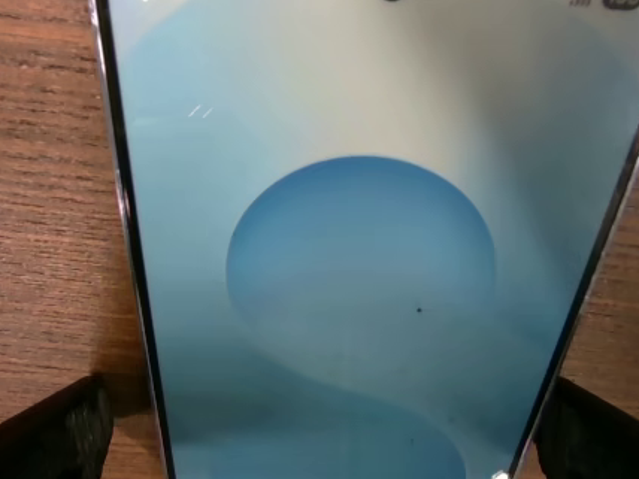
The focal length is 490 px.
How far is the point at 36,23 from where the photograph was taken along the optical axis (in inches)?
2.56

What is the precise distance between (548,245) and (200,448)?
7.3 cm

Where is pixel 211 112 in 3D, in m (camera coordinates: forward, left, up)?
(0.064, 0.014, 0.017)

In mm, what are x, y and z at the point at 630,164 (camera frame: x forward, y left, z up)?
(70, -46, 11)

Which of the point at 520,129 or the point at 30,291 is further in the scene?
the point at 30,291

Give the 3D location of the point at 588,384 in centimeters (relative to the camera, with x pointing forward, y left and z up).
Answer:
(9.4, -5.3, -2.9)

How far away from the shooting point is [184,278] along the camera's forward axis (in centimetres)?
7.6

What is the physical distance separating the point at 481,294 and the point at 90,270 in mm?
66

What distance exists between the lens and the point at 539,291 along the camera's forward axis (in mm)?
77

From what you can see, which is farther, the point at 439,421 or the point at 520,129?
the point at 439,421

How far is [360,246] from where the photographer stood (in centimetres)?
7.2

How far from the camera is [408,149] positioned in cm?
6.6

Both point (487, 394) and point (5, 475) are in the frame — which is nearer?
point (5, 475)

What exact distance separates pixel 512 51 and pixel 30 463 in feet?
0.29

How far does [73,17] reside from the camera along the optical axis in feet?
0.21

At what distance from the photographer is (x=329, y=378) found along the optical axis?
85mm

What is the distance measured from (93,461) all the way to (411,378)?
0.198 feet

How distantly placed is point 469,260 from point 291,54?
4.0 centimetres

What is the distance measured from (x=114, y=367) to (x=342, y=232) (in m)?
0.06

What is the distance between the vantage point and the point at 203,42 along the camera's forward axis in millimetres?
60

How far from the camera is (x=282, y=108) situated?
64 mm
